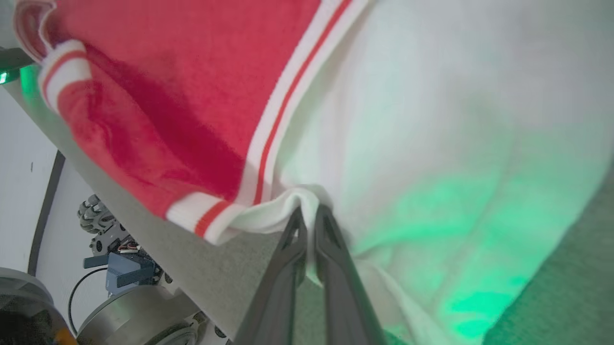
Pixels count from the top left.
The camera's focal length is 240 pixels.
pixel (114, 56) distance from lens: 14.5 cm.
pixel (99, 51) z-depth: 14.9 cm.
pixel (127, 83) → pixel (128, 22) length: 3.5 cm.
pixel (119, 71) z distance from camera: 14.7 cm.
